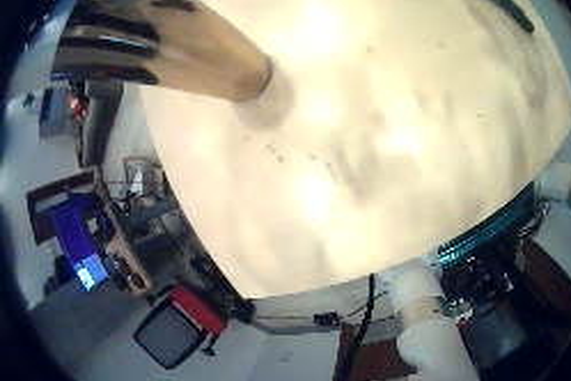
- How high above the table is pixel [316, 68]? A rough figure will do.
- 0 cm
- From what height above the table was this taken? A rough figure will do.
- 26 cm
